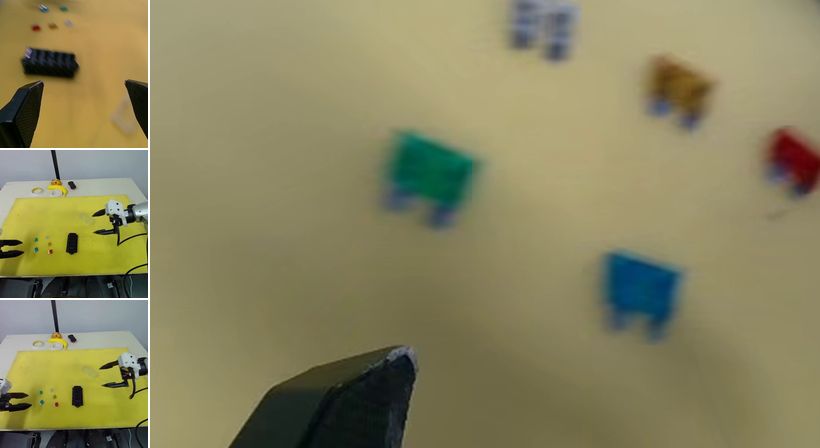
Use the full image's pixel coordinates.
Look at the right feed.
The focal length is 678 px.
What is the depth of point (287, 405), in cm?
7.2
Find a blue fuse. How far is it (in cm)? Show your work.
Location: (641, 285)
Edge pixels: (602, 287), (675, 305)
Apparent size = √((675 − 602)² + (305 − 287)²) = 75 px
Real size ≈ 1.9 cm
Depth = focal length × real size ÷ apparent size = 678 × 1.9 ÷ 75 = 17.2 cm
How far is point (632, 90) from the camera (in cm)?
19.6
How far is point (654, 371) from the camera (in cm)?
16.0
